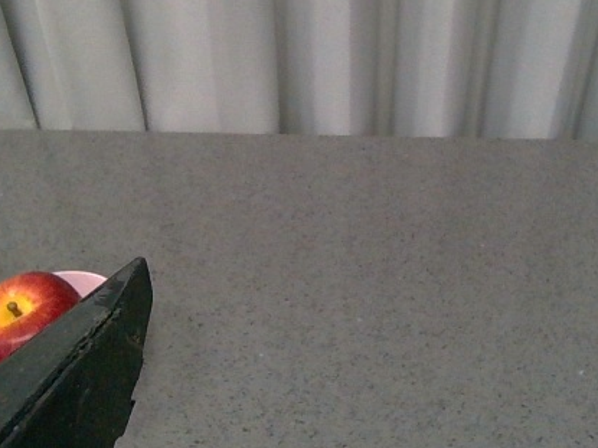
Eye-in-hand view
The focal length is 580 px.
What's the spacing between the jaw tips and the apple at (19, 306)? Answer: 0.339 m
